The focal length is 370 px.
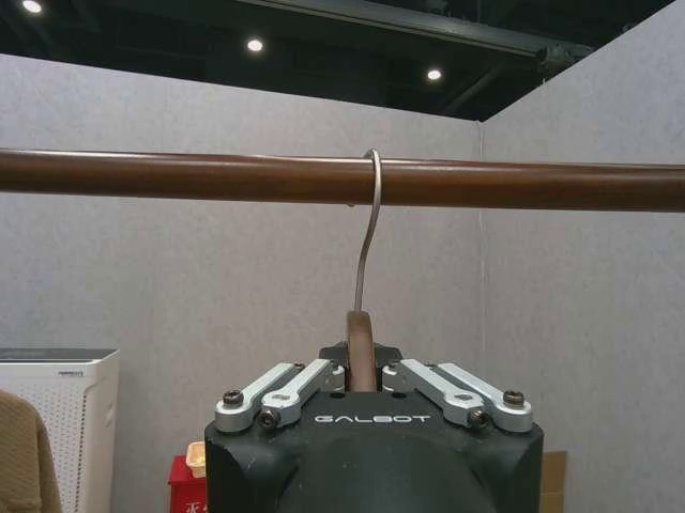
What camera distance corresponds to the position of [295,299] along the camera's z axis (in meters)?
0.98

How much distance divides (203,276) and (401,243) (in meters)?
0.54

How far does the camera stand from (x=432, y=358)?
102.6 centimetres

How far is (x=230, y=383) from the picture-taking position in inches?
36.51

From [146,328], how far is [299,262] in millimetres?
409

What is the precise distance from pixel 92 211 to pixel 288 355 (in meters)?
0.60

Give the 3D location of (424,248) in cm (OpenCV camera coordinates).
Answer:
(23.7, -1.8, 104.2)

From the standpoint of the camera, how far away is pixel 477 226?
3.454 feet

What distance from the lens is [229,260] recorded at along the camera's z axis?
0.95 m

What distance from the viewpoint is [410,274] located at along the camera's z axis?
1040mm

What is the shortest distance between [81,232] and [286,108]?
0.60 m

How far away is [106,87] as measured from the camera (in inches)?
34.49

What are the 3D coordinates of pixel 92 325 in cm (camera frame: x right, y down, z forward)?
(-59.0, 16.9, 86.9)

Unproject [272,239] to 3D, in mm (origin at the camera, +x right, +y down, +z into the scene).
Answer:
(-178, -39, 973)

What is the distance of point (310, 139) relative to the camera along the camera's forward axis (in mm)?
1038

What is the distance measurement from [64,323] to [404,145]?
1002 millimetres

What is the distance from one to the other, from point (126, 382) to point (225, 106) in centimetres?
73.8

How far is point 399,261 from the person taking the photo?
1.04 m
